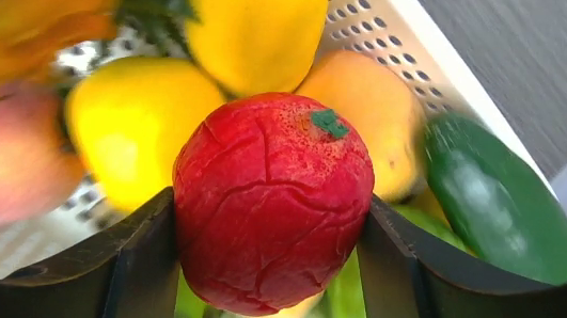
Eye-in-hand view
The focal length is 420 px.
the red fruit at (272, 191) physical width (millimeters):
56
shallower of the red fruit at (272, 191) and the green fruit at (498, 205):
red fruit
